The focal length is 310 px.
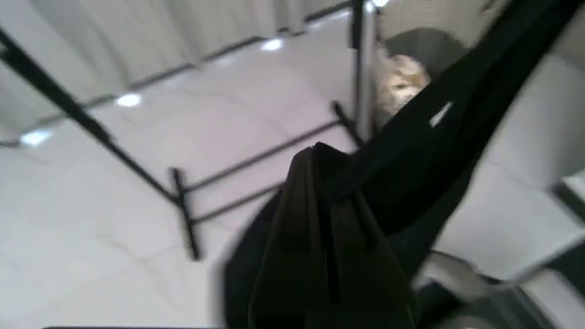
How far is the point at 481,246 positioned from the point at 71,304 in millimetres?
1382

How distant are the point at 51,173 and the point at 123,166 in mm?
346

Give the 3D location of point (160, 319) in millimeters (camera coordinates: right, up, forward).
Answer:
(-421, -496, 951)

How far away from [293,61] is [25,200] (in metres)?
1.352

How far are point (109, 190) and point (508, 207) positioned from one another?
150.5cm

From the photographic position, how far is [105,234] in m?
1.137

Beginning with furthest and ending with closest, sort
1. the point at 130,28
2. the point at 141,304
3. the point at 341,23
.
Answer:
the point at 341,23 → the point at 130,28 → the point at 141,304

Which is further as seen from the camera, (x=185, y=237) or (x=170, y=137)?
(x=170, y=137)

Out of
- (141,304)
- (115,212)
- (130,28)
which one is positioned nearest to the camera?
(141,304)

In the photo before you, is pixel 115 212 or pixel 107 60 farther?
pixel 107 60

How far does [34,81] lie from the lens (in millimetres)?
571

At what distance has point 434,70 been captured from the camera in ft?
3.759

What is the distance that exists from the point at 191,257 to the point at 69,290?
18.13 inches

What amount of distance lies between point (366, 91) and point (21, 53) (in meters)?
0.884

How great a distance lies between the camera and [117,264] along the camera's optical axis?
106.8 centimetres

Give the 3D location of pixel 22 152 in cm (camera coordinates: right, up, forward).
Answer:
(-127.5, 5.6, 139.9)

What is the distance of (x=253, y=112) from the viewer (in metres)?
1.370

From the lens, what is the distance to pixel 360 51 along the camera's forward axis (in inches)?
33.79

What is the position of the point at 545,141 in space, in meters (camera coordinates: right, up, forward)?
(0.931, 0.085, 1.105)

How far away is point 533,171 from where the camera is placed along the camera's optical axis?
3.458ft

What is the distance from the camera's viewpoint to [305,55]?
5.009 feet

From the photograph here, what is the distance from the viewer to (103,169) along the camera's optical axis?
1.301m

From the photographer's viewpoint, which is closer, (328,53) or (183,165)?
(183,165)
